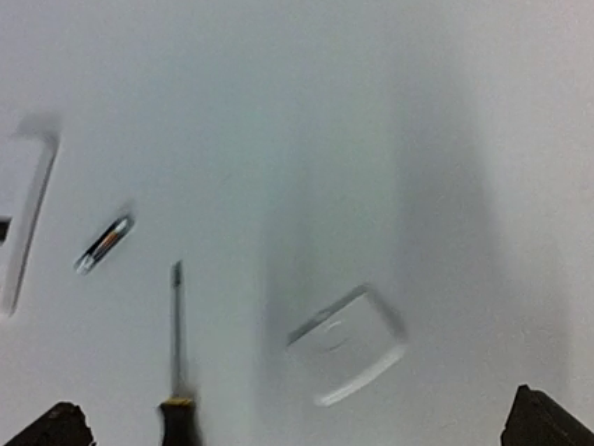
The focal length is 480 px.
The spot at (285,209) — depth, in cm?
25.2 cm

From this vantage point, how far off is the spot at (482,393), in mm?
199 mm

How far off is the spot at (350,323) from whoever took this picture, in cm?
22.5 cm

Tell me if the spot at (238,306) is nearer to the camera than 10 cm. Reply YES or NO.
NO

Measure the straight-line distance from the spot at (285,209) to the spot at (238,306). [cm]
5.7 cm

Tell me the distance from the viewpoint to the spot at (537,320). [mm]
200 mm

